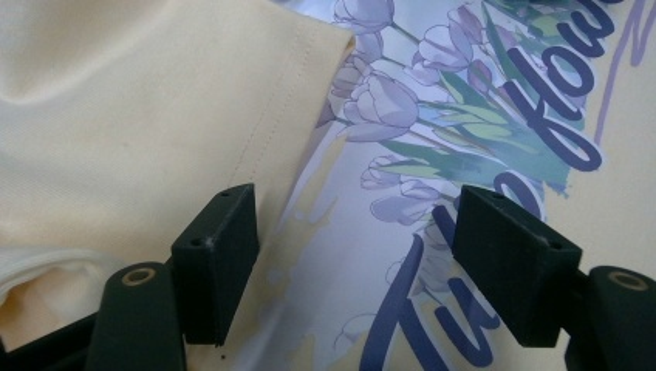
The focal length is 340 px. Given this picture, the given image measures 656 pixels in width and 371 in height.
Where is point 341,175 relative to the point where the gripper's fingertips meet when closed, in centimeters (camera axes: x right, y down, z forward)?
(-0.5, -1.1, 0.1)

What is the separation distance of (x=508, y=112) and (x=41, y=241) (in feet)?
0.509

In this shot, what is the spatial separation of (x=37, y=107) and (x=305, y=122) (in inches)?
3.30

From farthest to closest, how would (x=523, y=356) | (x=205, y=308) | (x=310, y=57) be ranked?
(x=310, y=57), (x=523, y=356), (x=205, y=308)

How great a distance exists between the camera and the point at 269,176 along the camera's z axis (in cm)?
11.4

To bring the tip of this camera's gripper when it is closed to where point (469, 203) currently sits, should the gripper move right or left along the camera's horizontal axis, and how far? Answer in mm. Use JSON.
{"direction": "right", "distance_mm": 27}

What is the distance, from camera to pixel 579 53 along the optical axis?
4.97 inches

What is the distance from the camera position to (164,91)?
0.357 feet

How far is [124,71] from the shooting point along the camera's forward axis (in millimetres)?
110

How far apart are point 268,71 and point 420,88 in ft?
0.180

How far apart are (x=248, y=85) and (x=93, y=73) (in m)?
0.052

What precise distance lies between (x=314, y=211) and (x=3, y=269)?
8.5 centimetres

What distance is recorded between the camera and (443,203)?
112 mm

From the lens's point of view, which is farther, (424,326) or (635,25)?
(635,25)

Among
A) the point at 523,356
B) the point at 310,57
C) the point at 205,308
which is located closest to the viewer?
the point at 205,308

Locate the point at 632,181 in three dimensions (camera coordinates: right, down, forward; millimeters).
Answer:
(103, -1, 113)

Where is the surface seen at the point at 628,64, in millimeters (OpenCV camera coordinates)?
(112, -45, 125)

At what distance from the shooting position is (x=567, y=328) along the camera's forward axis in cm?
6.5

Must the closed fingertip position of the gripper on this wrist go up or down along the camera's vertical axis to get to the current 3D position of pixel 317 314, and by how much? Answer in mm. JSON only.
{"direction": "down", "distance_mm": 32}

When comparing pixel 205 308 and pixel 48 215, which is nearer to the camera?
pixel 205 308

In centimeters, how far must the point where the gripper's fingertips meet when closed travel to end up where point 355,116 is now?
3.3

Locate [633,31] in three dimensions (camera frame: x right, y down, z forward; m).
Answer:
(0.117, -0.059, 0.128)

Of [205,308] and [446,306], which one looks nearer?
[205,308]

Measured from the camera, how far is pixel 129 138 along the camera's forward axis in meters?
0.103

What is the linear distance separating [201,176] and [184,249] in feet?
0.133

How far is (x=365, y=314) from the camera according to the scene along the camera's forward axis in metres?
0.104

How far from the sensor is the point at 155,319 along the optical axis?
5.2 cm
